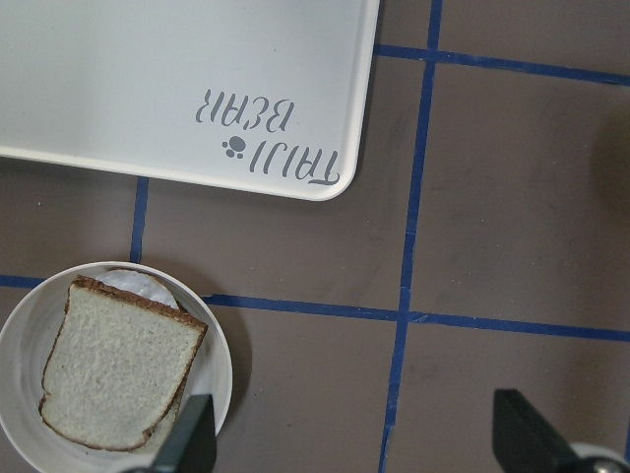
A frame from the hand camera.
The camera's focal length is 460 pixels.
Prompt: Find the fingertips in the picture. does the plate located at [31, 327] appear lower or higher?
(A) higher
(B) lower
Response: (A) higher

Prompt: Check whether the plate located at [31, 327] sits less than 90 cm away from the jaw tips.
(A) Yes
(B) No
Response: (A) Yes

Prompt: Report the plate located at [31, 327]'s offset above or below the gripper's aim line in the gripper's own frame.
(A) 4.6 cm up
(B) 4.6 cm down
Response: (B) 4.6 cm down

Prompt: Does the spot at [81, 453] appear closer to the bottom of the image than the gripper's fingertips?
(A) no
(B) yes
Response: (B) yes

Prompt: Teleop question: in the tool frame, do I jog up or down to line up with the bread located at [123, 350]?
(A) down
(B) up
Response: (A) down

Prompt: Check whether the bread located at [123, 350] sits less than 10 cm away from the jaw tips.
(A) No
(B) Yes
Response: (A) No

